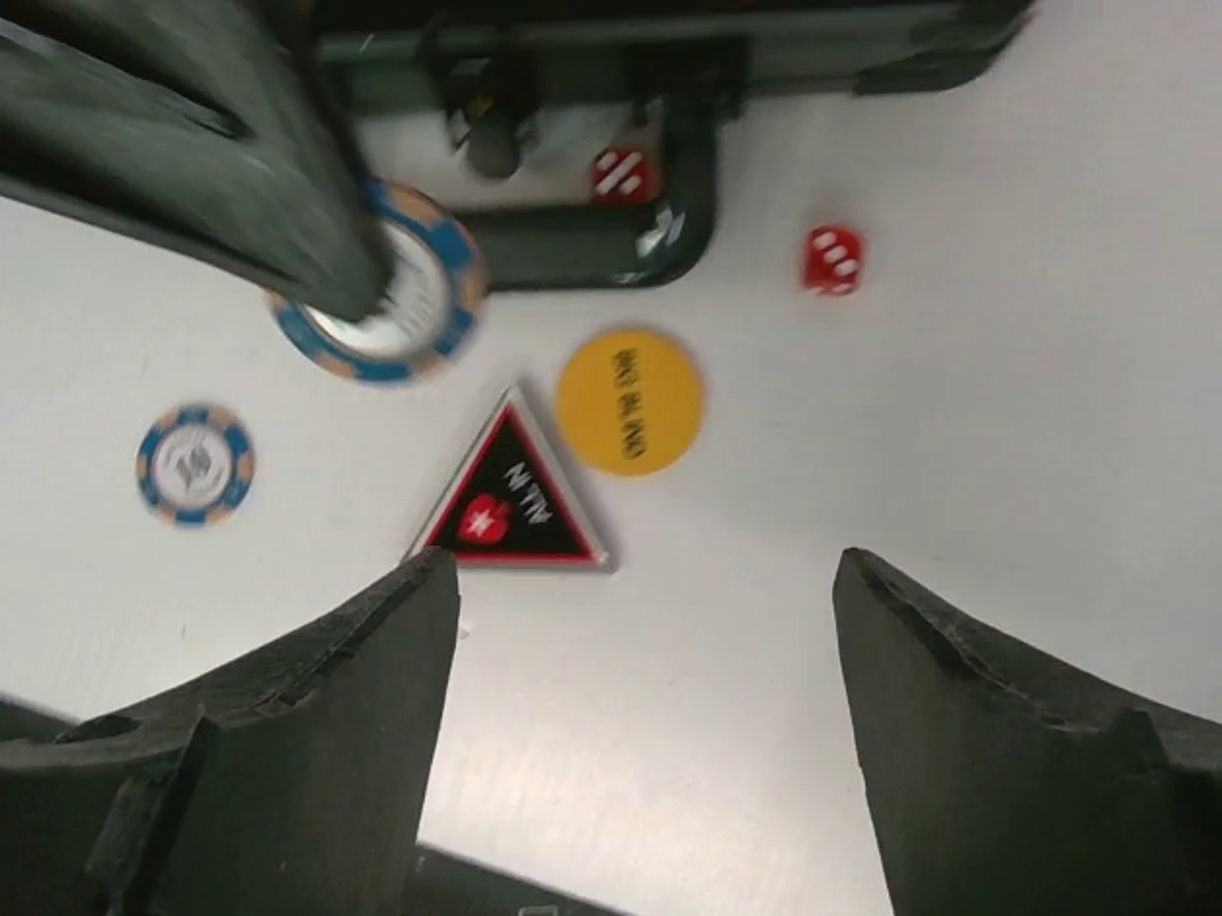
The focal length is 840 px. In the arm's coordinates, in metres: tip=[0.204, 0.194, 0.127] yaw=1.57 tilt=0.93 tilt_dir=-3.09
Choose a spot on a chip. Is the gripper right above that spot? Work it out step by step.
Chip: at (388, 349)
Going straight down, the gripper lands at: (673, 533)
Offset right in the picture ≈ -0.051 m
Offset up in the picture ≈ 0.041 m
Picture right, in the arm's axes = (cos(yaw), sin(yaw)) = (cos(1.57), sin(1.57)) = (0.001, 1.000)
Picture up, in the arm's axes = (-sin(yaw), cos(yaw)) = (-1.000, 0.001)
Move = offset right × picture right + offset up × picture up = -0.051 × (0.001, 1.000) + 0.041 × (-1.000, 0.001) = (-0.041, -0.051) m
New position = tip + move = (0.204, 0.194) + (-0.041, -0.051) = (0.163, 0.143) m
Length of the move = √((-0.041)² + (-0.051)²) = 0.065 m
Lined up (within 0.02 m)? 0.065 ≥ 0.02, so no
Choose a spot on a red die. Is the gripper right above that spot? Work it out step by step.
Red die: at (835, 254)
Going straight down, the gripper lands at: (673, 533)
Offset right in the picture ≈ 0.050 m
Offset up in the picture ≈ 0.087 m
Picture right, in the arm's axes = (cos(yaw), sin(yaw)) = (cos(1.57), sin(1.57)) = (0.001, 1.000)
Picture up, in the arm's axes = (-sin(yaw), cos(yaw)) = (-1.000, 0.001)
Move = offset right × picture right + offset up × picture up = 0.050 × (0.001, 1.000) + 0.087 × (-1.000, 0.001) = (-0.087, 0.050) m
New position = tip + move = (0.204, 0.194) + (-0.087, 0.050) = (0.117, 0.244) m
Length of the move = √((-0.087)² + 0.050²) = 0.100 m
Lined up (within 0.02 m)? 0.100 ≥ 0.02, so no
